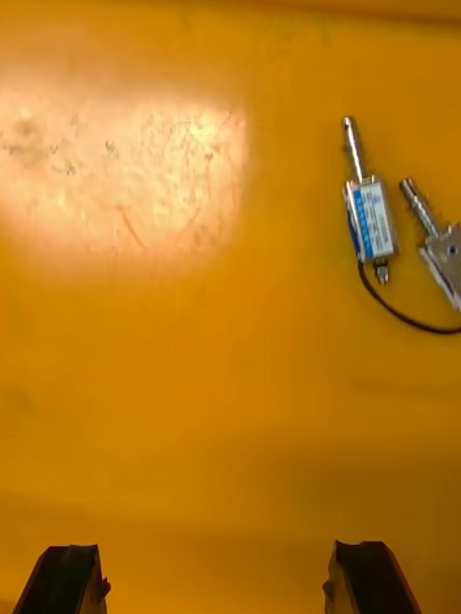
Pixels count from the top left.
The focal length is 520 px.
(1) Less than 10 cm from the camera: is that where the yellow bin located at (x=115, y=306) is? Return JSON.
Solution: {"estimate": false}
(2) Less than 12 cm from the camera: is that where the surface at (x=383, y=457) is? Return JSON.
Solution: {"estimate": false}
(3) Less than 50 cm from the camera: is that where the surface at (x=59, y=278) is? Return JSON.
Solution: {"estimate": true}
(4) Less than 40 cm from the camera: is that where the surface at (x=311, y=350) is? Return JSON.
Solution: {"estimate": true}
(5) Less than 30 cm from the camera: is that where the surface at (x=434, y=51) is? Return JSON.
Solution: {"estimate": true}
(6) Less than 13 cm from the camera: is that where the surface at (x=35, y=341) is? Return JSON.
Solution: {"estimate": false}
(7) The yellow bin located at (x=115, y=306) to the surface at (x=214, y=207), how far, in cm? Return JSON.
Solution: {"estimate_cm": 5.8}
